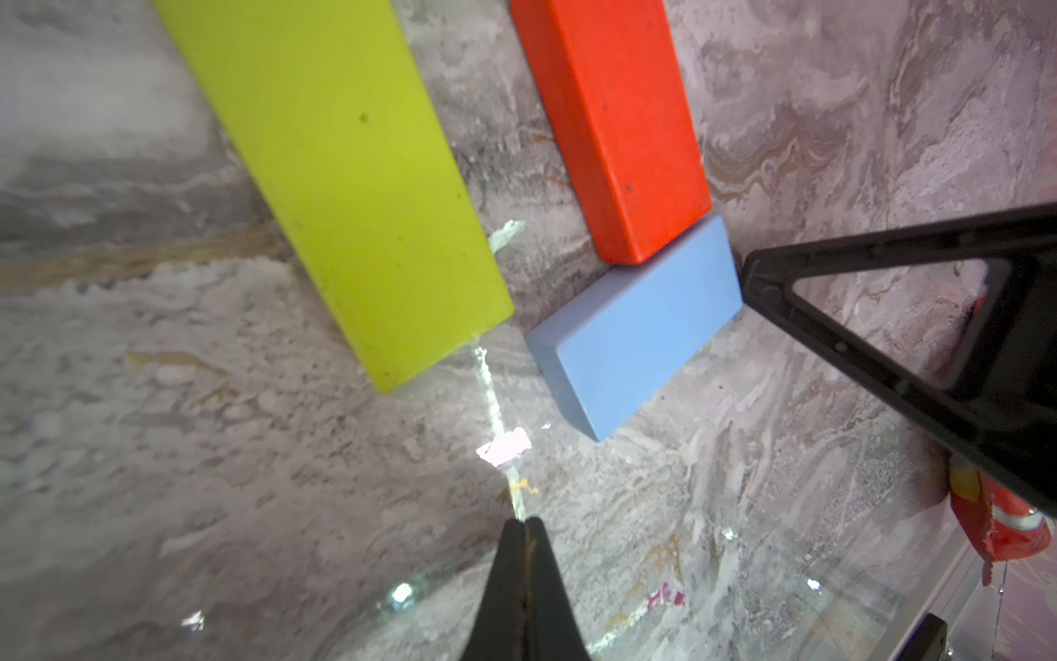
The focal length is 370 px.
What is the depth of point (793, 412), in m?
0.161
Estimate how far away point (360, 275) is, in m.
0.061
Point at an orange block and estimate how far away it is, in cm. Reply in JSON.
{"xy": [600, 49], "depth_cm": 7.6}
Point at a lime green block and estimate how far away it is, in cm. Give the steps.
Pixel: (306, 74)
Opposite edges: (266, 199), (430, 103)
Span in the image = √((430 − 266)² + (199 − 103)²) = 190 px
True span ≈ 2.9 cm
Depth = focal length × true span / span in the image = 370 × 2.9 / 190 = 5.6 cm
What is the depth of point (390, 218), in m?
0.062
